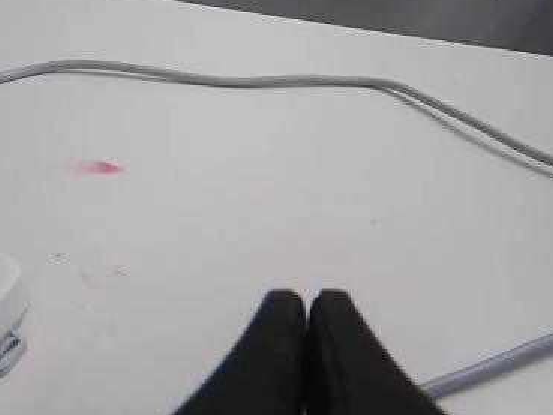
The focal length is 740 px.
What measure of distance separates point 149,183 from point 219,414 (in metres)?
0.398

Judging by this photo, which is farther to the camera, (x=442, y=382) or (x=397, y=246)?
(x=397, y=246)

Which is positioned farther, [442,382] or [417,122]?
[417,122]

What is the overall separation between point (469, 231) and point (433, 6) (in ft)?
2.555

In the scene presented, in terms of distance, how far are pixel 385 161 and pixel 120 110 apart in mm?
198

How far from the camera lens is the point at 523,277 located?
413 millimetres

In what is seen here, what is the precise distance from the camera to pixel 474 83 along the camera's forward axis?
623 mm

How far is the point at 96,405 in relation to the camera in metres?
0.324

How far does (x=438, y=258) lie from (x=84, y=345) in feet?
0.651

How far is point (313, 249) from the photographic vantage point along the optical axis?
423mm

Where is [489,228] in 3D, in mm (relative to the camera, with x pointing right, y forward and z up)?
(130, 450, -13)

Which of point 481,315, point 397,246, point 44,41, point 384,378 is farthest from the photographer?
point 44,41

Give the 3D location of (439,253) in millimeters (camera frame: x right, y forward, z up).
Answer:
(94, 426, -27)

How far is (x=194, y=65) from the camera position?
0.616 m

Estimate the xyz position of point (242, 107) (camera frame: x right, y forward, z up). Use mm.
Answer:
(-26, 563, 77)

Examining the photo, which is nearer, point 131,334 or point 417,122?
point 131,334

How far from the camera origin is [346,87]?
0.601 metres

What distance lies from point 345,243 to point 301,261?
31mm

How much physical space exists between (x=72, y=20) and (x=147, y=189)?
28.9 centimetres

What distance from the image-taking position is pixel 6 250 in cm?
40.6

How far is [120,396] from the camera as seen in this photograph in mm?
329

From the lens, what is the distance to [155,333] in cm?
36.1

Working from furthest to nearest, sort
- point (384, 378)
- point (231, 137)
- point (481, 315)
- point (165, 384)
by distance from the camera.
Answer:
1. point (231, 137)
2. point (481, 315)
3. point (165, 384)
4. point (384, 378)
